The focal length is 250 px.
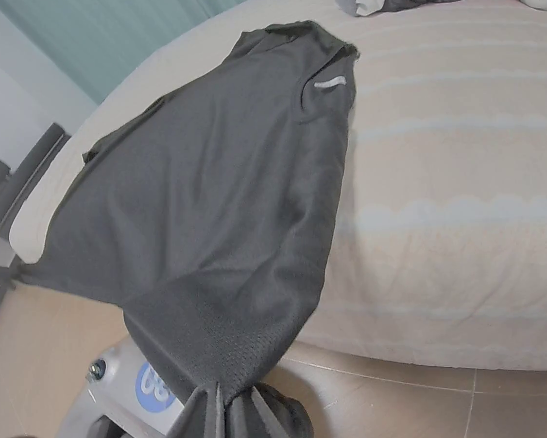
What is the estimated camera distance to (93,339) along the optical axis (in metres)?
0.755

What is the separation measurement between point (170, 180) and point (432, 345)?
314 mm

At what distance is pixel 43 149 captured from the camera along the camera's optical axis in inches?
67.04

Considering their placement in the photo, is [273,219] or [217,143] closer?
[273,219]

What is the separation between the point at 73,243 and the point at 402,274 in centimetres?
41.2

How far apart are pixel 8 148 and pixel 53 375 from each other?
2.106 m

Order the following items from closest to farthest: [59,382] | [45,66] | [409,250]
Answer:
[409,250] < [59,382] < [45,66]

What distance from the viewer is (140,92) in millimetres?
722

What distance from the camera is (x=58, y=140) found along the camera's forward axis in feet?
5.996

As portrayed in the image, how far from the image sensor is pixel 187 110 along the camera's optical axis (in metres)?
0.367

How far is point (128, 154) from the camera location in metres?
0.379

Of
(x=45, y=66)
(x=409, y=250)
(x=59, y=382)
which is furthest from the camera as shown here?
(x=45, y=66)

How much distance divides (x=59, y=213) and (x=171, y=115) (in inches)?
11.76

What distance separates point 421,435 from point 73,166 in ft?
3.434

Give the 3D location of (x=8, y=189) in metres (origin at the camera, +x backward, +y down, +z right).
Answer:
(-1.415, -0.347, -2.229)

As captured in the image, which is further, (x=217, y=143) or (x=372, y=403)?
(x=372, y=403)

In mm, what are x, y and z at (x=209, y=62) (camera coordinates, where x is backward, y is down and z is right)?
(-532, -368, -132)

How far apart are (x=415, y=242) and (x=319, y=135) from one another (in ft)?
0.344

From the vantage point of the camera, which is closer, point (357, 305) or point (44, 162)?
point (357, 305)

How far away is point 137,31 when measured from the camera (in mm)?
1561

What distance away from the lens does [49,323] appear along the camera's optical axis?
925mm

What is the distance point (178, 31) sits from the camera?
157.4cm

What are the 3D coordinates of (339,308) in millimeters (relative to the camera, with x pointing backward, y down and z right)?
(-199, 71, 56)
